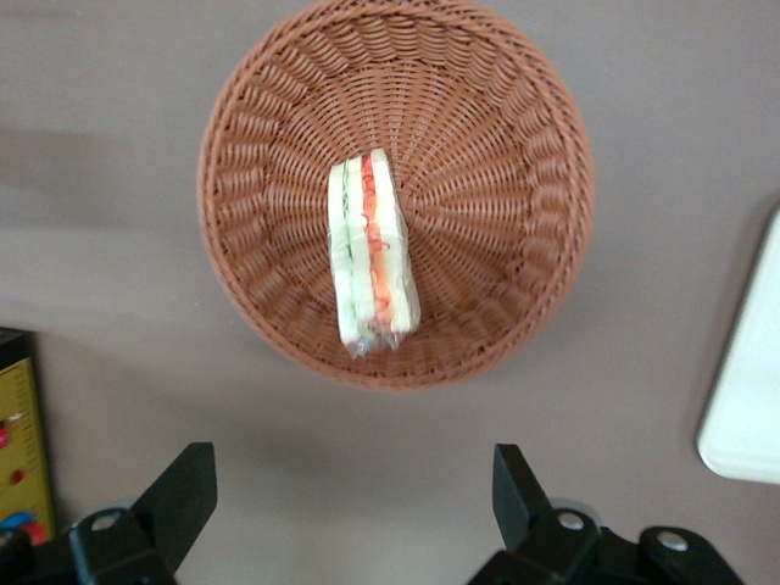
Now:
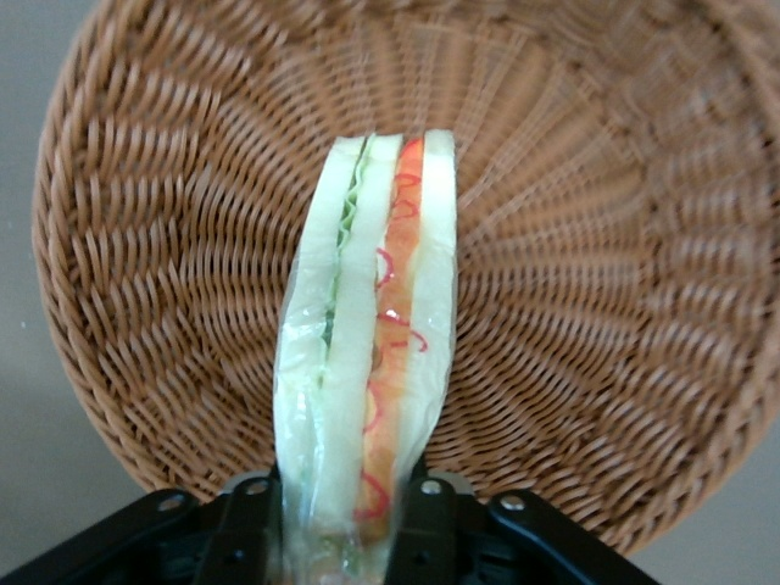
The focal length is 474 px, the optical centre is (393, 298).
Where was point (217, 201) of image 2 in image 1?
[281, 200]
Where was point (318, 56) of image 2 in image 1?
[310, 109]
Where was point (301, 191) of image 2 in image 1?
[322, 180]
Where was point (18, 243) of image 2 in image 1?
[184, 258]
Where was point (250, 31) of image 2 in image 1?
[274, 109]
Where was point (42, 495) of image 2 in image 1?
[232, 400]
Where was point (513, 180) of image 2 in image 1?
[430, 139]
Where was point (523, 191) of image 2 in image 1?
[437, 143]
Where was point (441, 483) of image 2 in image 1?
on the gripper
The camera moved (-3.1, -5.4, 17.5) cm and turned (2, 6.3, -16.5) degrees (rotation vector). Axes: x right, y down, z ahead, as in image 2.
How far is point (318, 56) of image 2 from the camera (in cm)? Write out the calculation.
Same point in image 1: (310, 109)
Lens distortion: small
Without the rotation = (310, 109) rotated by (-2, -6.3, 16.5) degrees = (313, 101)
Shift in y = 101 − 56 = 45 px
Pixels from centre = 101 − 298 = -197 px
Depth = (focal length × move down − pixels from centre × move ahead) / shift = (474 × (-5.4) − (-197) × 17.5) / 45 = (-2559.6 − (-3447.5)) / 45 = 887.9 / 45 = 19.7 cm
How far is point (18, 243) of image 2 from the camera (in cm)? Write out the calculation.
Same point in image 1: (184, 258)
Lens distortion: small
Without the rotation = (184, 258) rotated by (-2, -6.3, 16.5) degrees = (139, 204)
Shift in x = 139 − 18 = 121 px
Pixels from centre = 139 − 393 = -254 px
Depth = (focal length × move right − pixels from centre × move ahead) / shift = (474 × (-3.1) − (-254) × 17.5) / 121 = (-1469.4 − (-4445)) / 121 = 2975.6 / 121 = 24.6 cm
